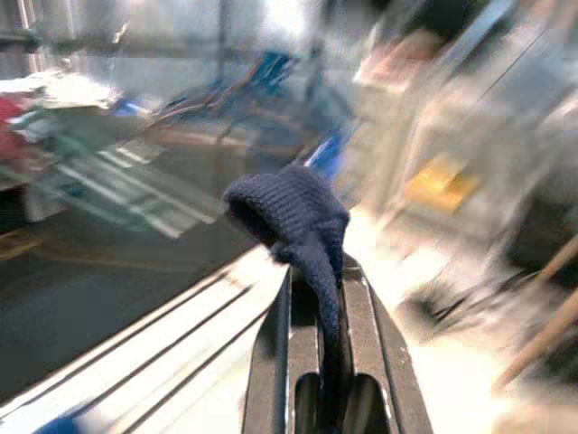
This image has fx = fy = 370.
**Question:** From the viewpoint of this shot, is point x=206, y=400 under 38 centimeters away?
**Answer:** No

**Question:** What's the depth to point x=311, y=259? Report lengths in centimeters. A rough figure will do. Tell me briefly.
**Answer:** The camera is separated from point x=311, y=259 by 8 centimeters.

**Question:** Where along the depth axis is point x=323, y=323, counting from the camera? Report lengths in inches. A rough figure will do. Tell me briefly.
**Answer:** The depth of point x=323, y=323 is 3 inches.

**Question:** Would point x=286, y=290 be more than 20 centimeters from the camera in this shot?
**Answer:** No

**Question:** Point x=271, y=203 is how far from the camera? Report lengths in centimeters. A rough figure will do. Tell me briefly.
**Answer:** Point x=271, y=203 appears at a camera distance of 8 centimeters.

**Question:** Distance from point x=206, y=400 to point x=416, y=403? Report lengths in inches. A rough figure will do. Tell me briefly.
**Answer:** The real-world distance between point x=416, y=403 and point x=206, y=400 is approximately 35 inches.

